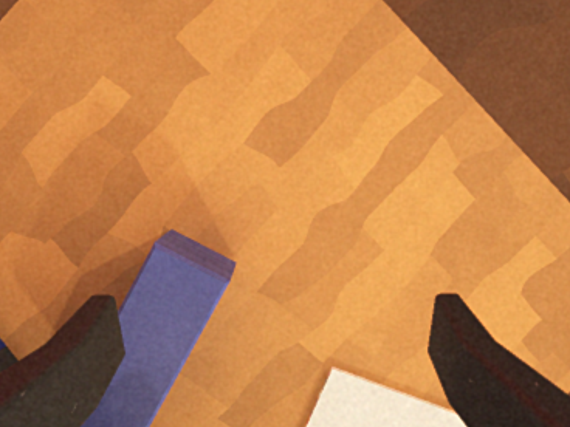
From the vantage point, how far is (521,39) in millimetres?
183

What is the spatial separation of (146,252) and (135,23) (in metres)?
0.10

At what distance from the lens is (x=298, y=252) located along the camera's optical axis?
7.69 inches

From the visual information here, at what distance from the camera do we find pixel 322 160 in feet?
0.62

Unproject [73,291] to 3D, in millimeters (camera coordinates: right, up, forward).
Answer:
(-92, -34, 196)

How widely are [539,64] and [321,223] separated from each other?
0.12m

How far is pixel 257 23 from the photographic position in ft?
0.59

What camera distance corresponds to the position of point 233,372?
20.3 cm

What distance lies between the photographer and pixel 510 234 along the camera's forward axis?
19.6 centimetres

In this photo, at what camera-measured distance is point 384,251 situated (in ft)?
0.64

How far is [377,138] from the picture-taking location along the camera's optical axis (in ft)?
0.62

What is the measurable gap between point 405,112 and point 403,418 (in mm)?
142

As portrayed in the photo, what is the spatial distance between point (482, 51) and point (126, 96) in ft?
0.50

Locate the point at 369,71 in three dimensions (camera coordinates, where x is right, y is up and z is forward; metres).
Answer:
(0.036, 0.060, 0.184)
